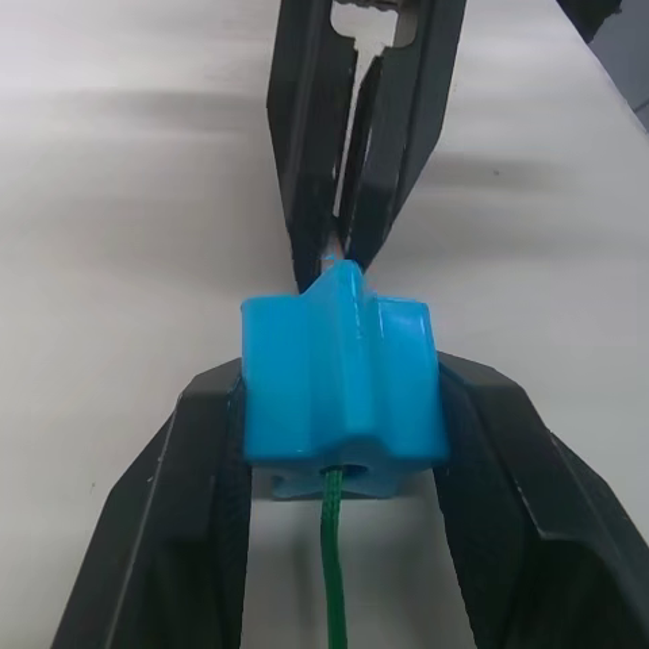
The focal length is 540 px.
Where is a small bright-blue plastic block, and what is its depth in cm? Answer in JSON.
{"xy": [340, 361], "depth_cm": 7.8}
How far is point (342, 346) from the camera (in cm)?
7.9
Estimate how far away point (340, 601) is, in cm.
8.0
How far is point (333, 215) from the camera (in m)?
0.108
